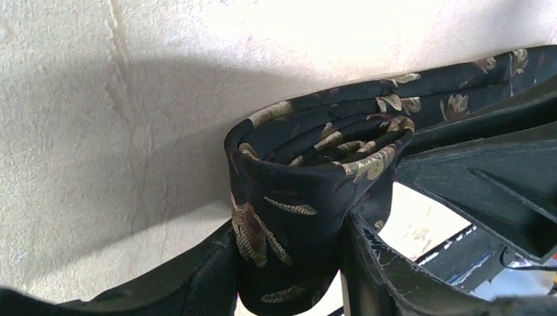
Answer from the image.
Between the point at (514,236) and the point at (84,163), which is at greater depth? point at (514,236)
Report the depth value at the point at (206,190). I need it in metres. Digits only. 0.159
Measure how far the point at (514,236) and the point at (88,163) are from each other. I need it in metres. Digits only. 0.179
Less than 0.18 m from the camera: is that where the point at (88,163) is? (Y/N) Y.
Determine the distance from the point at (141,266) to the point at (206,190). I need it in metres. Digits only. 0.040
